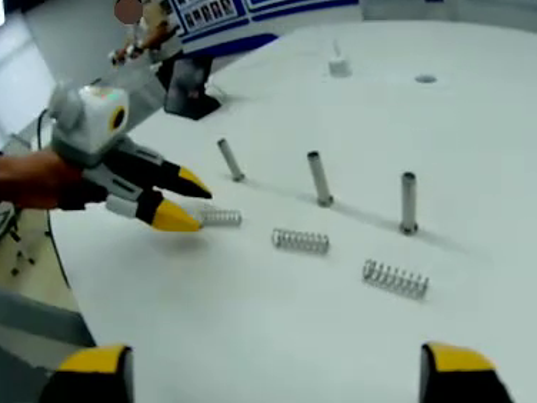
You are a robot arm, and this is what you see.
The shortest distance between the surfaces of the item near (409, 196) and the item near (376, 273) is 3.7 centimeters.
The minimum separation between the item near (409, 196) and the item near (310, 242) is 6.2 centimeters.
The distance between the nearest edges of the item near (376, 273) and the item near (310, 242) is 4.0 centimeters.
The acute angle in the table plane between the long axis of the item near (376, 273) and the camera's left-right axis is 38 deg.
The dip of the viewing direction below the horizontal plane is 38 deg.
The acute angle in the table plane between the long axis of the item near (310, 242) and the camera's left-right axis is 25 deg.
